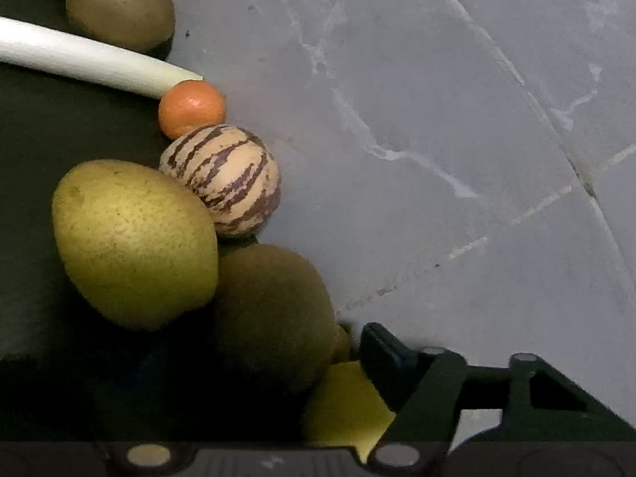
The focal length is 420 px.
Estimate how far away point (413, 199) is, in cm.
14.5
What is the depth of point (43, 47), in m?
0.164
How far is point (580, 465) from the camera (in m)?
0.046
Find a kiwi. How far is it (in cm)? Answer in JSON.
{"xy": [121, 3], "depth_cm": 17.9}
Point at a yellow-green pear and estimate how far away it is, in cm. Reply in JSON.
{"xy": [135, 243], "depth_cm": 12.1}
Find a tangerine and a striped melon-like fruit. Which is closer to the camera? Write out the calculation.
Tangerine: pixel (191, 109), depth ≈ 18.2 cm
Striped melon-like fruit: pixel (224, 178), depth ≈ 15.6 cm
Comparison: 15.6 < 18.2
Closer: striped melon-like fruit
